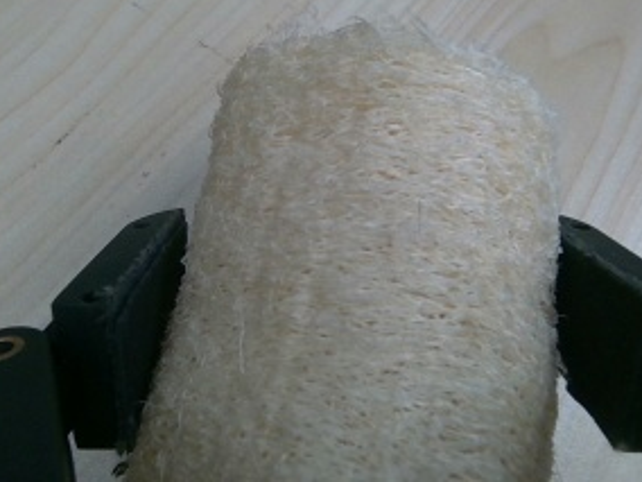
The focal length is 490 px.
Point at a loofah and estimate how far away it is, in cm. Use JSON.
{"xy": [358, 365], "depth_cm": 5.8}
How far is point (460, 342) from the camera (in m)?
0.061
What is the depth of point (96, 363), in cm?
6.5
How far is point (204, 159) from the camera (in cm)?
13.3
